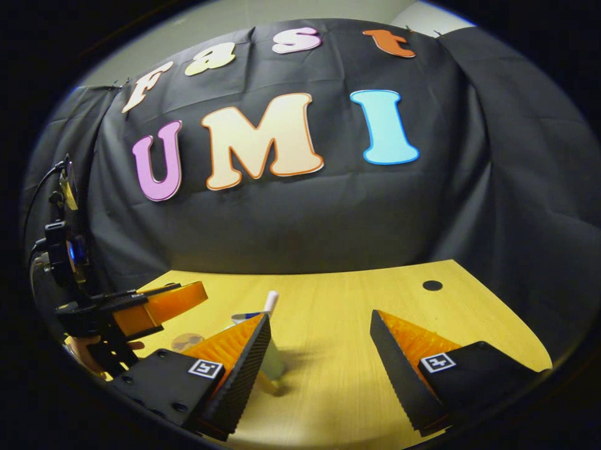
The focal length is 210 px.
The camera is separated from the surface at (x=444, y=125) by 16.6 in.
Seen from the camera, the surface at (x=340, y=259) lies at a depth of 23.3 in.
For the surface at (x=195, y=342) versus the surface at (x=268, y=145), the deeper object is the surface at (x=268, y=145).
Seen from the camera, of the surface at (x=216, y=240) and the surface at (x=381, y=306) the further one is the surface at (x=216, y=240).
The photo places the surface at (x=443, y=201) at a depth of 19.1 in.
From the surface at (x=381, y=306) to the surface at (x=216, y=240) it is 21.5 in.
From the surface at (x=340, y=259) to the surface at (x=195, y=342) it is 18.8 in.
